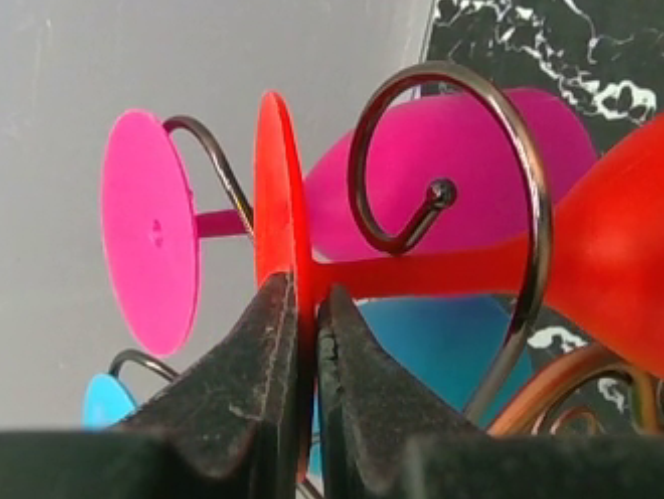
The camera is separated from the spot at column 660, row 182 by 6.2 inches.
In this image, the depth of the spot at column 63, row 121 is roughly 20.4 inches.
The distance between the lens and the spot at column 83, row 210 is 21.8 inches.
Of the spot at column 268, row 67 and the spot at column 504, row 262, the shallower in depth is the spot at column 504, row 262.
The distance between the camera and the spot at column 594, row 357 comes out to 10.0 inches.
The spot at column 359, row 445 is at a depth of 2.9 inches.
